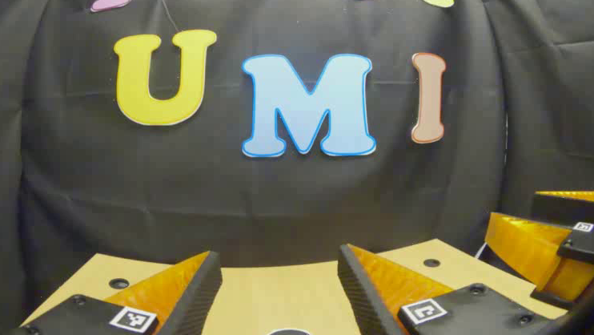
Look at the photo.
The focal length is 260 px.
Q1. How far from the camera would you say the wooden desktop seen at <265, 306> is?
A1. about 55.5 cm

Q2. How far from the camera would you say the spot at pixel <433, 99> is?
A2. about 66.3 cm

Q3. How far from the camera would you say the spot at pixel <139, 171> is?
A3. about 61.3 cm

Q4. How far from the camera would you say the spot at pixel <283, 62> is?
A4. about 60.6 cm

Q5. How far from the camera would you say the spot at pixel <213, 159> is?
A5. about 64.3 cm

